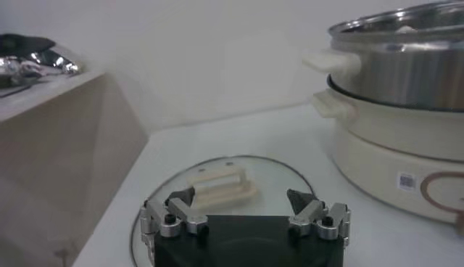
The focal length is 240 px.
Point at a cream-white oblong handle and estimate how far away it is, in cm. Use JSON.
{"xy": [332, 107], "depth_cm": 32.0}
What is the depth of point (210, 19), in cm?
58.6
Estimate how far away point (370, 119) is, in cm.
28.9
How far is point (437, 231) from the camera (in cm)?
28.1
